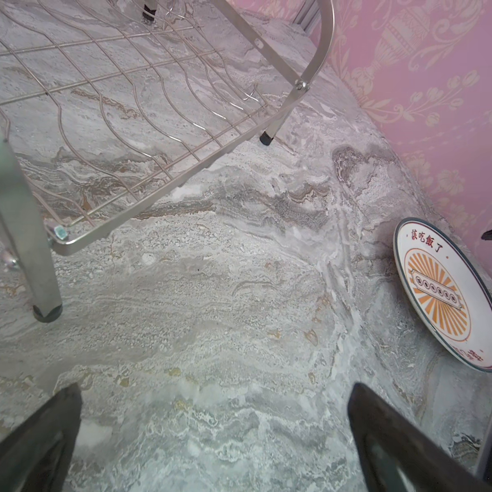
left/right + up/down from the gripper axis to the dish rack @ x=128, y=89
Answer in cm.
It's 9.4 cm left and 9.1 cm up in the gripper's frame.
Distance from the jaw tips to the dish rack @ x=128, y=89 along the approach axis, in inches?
11.0 in ahead.
